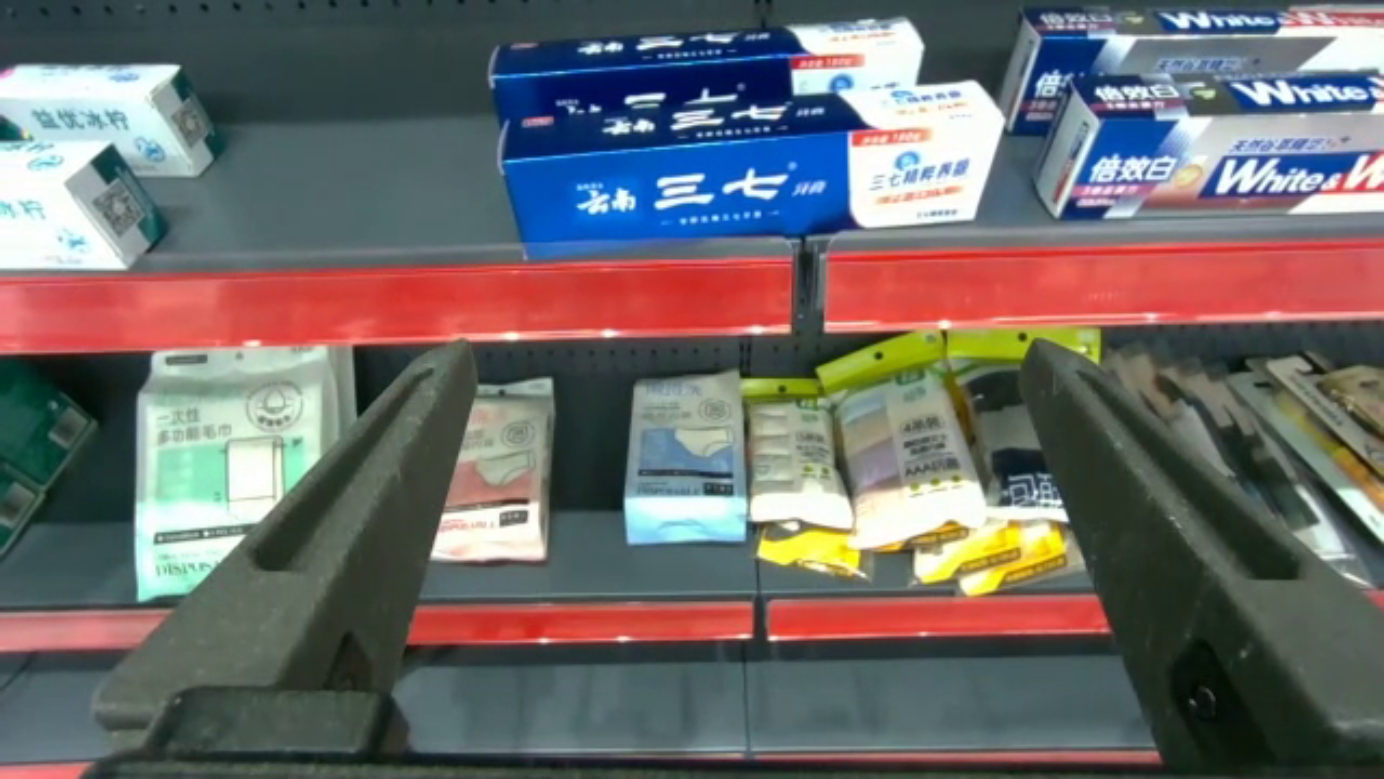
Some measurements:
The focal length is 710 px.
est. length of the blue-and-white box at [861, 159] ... 210 millimeters
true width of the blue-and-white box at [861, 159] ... 56 millimeters
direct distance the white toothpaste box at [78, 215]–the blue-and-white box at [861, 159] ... 348 millimeters
